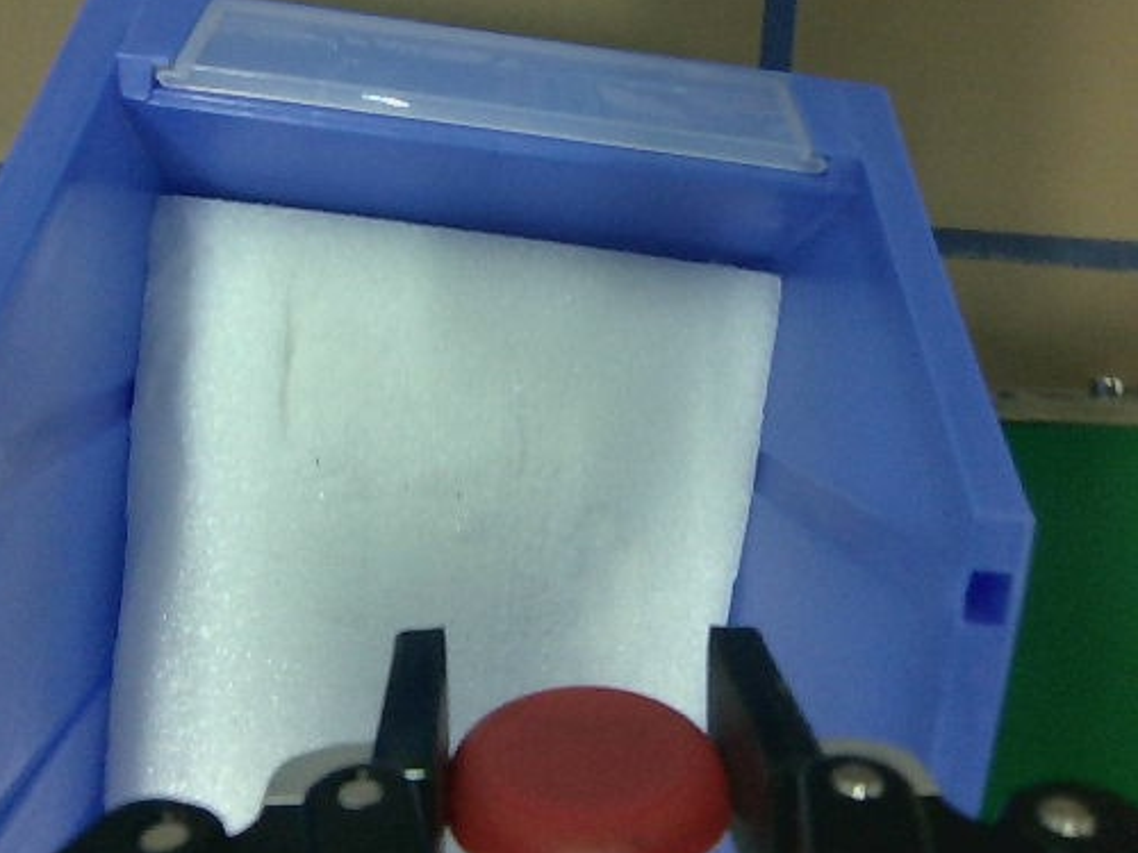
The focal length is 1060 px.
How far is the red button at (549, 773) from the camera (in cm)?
14.0
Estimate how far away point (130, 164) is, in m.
0.257
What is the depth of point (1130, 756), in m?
0.271
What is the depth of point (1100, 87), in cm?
33.1
